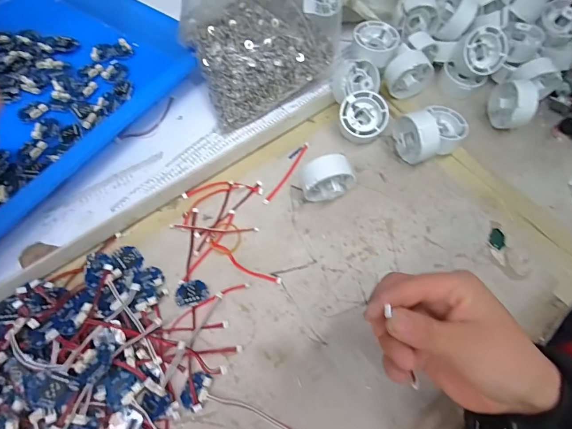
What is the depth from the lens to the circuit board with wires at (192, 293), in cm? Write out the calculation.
Edges: (175, 293), (209, 293)
Real size parallel to the image plane: about 3.2 cm
Size in the image = 209 - 175 = 34 px
Focal length: about 330 px
Depth = focal length * real size / size in the image = 330 * 3.2 / 34 = 31.1 cm
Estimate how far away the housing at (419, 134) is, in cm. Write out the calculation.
Edges: (416, 110), (416, 164)
Real size parallel to the image plane: about 5.9 cm
Size in the image = 164 - 110 = 54 px
Depth = focal length * real size / size in the image = 330 * 5.9 / 54 = 36.1 cm
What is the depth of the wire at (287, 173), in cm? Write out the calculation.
Edges: (307, 143), (266, 204)
Real size parallel to the image plane: about 8.2 cm
Size in the image = sqrt((307 - 266)^2 + (204 - 143)^2) = 73 px
Depth = focal length * real size / size in the image = 330 * 8.2 / 73 = 37.1 cm
